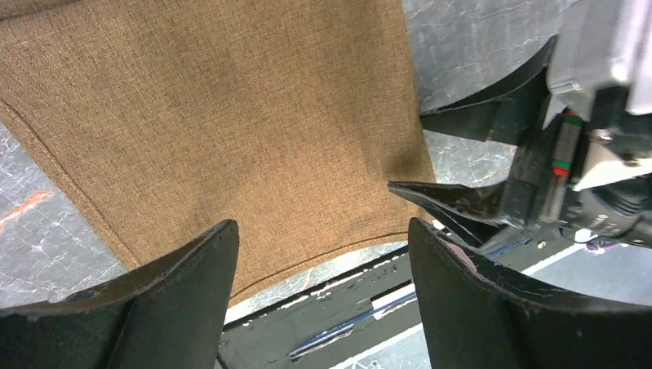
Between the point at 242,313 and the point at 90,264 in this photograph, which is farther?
the point at 242,313

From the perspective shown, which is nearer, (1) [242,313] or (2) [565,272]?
(1) [242,313]

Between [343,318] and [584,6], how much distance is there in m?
0.32

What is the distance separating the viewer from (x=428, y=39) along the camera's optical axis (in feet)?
0.85

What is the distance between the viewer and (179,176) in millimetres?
239

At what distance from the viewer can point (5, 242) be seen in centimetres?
21.8

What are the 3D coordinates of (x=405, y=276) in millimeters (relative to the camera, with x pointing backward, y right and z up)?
(-369, 83, -96)

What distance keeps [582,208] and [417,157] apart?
138 mm

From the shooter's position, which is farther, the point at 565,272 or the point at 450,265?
the point at 565,272

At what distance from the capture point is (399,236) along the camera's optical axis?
324mm

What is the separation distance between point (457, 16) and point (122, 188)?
26.5 centimetres

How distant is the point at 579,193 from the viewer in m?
0.18

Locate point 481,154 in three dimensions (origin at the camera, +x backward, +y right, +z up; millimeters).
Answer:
(-332, 147, 28)

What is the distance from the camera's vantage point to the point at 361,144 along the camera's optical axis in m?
0.28

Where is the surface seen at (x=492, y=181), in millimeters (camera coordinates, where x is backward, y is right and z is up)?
(-354, 167, 3)

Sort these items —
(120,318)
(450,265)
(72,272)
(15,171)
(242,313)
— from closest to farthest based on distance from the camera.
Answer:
1. (120,318)
2. (450,265)
3. (15,171)
4. (72,272)
5. (242,313)

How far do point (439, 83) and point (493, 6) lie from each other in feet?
0.23

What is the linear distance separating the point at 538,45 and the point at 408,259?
0.747 ft

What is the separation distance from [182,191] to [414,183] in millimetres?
163

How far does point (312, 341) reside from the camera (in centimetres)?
35.7

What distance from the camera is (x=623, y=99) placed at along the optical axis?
0.375 feet

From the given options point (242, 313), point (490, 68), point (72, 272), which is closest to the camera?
point (72, 272)

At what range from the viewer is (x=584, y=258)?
490 mm
